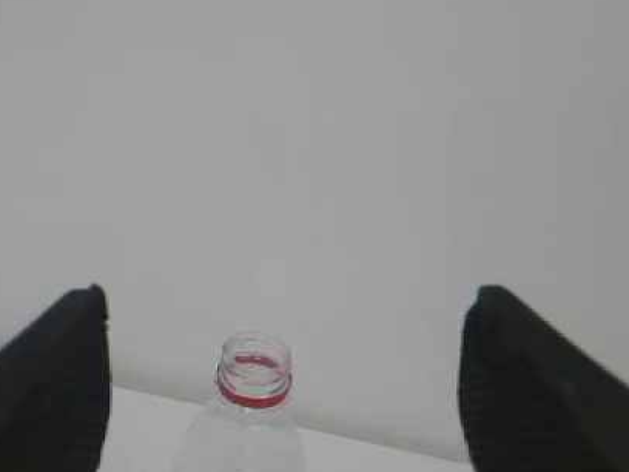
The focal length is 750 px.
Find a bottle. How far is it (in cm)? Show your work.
Location: (242, 463)
Opposite edges: (182, 443), (301, 443)
Apparent span = 301 - 182 = 119 px
Actual span ~ 5.2 cm
Depth = focal length * actual span / apparent span = 750 * 5.2 / 119 = 32.8 cm
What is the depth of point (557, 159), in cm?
50.9
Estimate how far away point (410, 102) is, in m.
0.51
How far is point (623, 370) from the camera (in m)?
0.56
